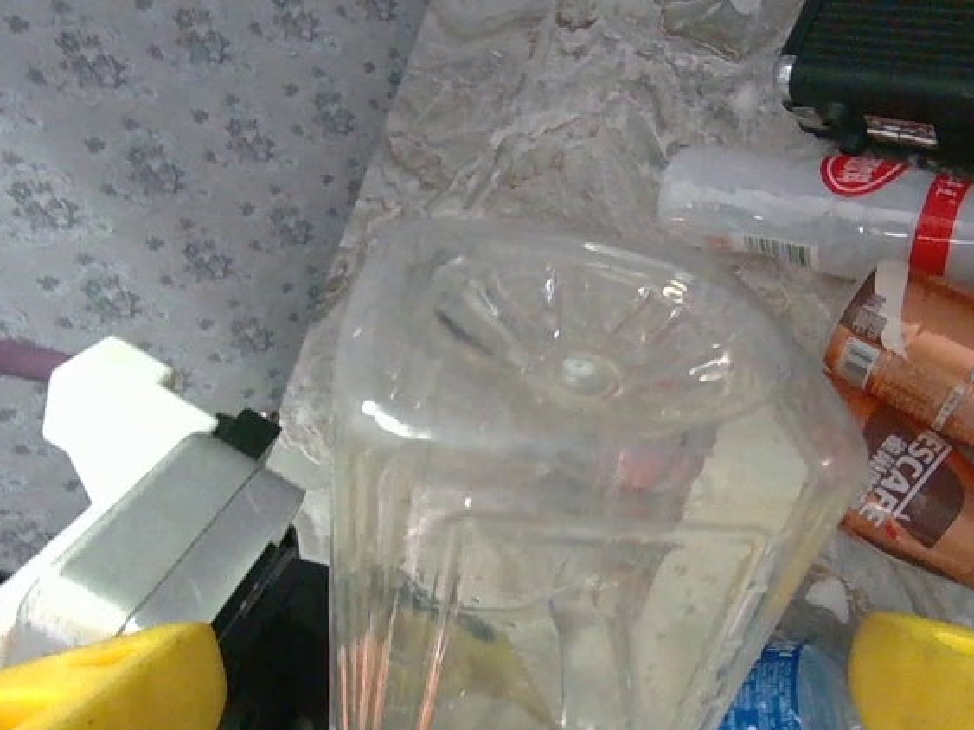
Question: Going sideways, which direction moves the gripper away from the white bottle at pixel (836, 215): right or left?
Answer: Left

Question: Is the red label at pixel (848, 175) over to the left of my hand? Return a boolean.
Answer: False

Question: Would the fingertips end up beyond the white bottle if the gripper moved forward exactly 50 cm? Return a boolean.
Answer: True

